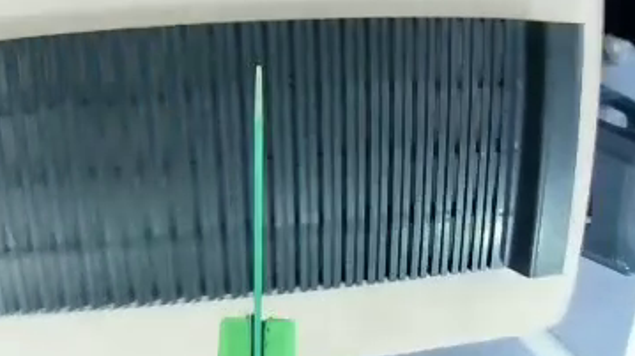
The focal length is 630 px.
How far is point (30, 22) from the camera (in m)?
0.367
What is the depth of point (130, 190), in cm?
38.5
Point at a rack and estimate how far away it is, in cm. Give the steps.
Location: (69, 186)
Edges: (196, 25), (221, 298)
Size in pixels = sqrt((221 - 196)^2 + (298 - 25)^2) = 274 px
True size: about 17.7 cm
Depth = focal length * true size / size in pixels = 630 * 17.7 / 274 = 40.7 cm
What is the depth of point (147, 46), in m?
0.361
